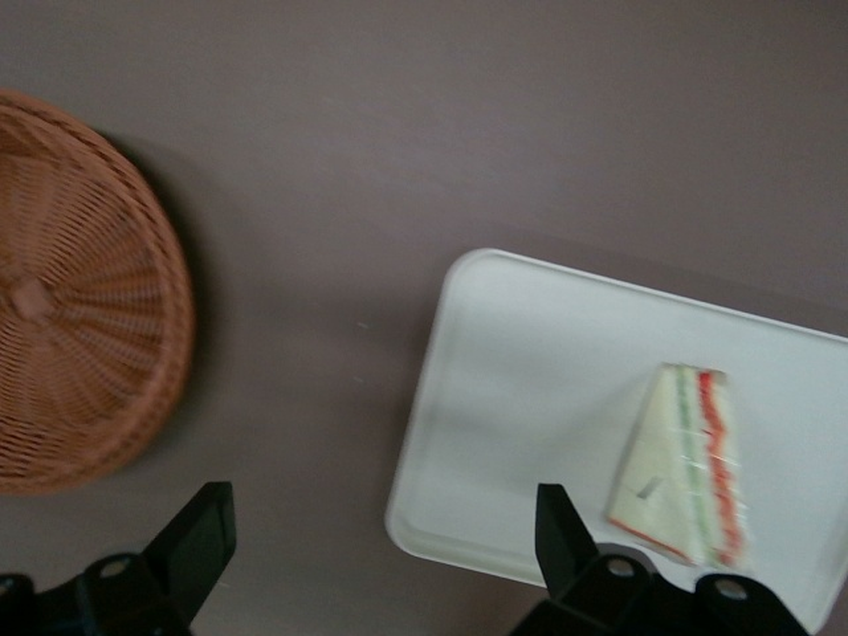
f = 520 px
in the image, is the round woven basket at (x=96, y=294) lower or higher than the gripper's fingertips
higher
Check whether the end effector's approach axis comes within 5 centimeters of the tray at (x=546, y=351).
no
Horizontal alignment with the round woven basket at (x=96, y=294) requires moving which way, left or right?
left
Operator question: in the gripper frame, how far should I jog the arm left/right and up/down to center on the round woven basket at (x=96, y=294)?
left 248 millimeters / up 36 millimeters
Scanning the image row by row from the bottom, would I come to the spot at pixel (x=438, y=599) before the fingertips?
yes
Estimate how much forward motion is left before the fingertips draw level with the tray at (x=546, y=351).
245 millimeters
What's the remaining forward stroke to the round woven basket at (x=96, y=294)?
250 millimeters
